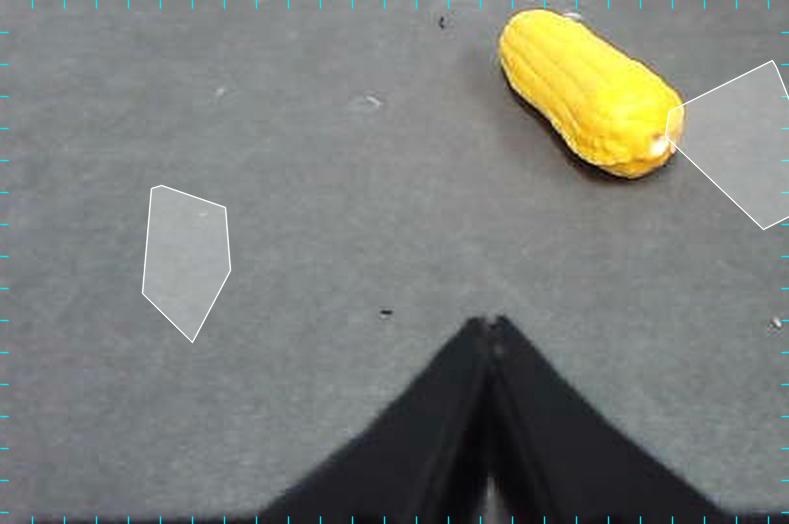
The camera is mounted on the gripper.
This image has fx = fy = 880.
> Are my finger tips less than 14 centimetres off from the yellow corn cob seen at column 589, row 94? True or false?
false
